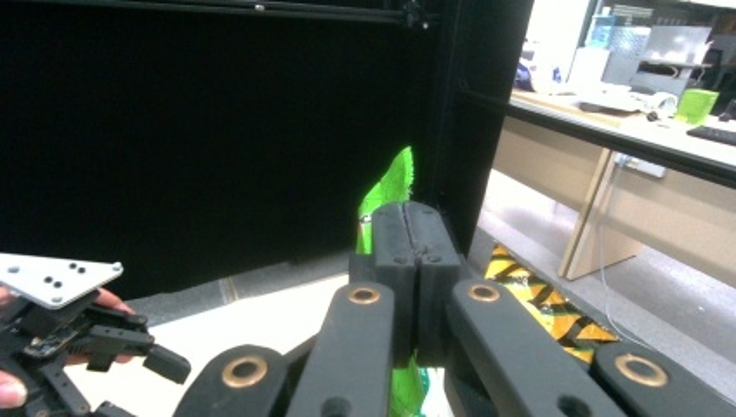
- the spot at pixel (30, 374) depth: 26.7 centimeters
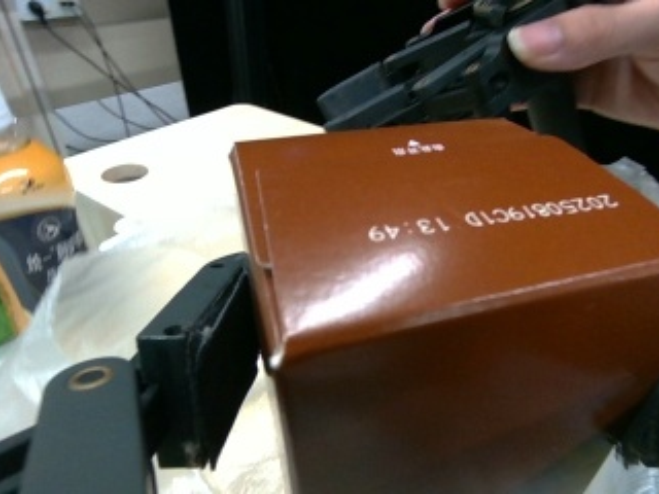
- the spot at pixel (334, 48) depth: 126.9 centimeters
